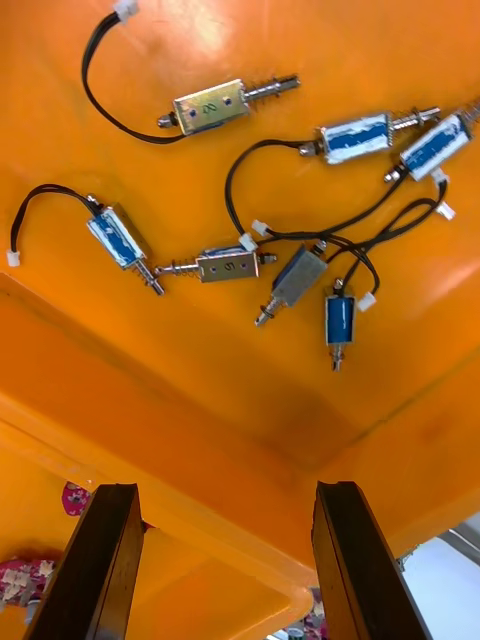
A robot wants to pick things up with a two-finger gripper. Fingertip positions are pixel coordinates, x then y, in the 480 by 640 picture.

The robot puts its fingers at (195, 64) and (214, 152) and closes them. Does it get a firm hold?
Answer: Yes

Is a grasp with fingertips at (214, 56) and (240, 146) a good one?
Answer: Yes

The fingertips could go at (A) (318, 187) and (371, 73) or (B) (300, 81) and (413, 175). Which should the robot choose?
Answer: A

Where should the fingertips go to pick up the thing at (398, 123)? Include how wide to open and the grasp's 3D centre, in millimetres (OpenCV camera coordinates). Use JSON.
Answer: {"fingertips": [[343, 90], [363, 177]], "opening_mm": 39, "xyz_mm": [56, -78, 176]}

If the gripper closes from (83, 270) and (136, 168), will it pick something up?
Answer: Yes

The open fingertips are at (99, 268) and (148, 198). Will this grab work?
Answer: Yes

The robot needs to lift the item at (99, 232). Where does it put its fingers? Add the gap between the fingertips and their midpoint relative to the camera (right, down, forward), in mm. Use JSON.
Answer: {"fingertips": [[96, 264], [143, 196]], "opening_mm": 45, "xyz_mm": [-56, -40, 198]}

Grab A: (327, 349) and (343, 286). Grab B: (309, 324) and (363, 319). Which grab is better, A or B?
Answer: B

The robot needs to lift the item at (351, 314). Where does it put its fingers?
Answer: [[301, 319], [369, 319]]

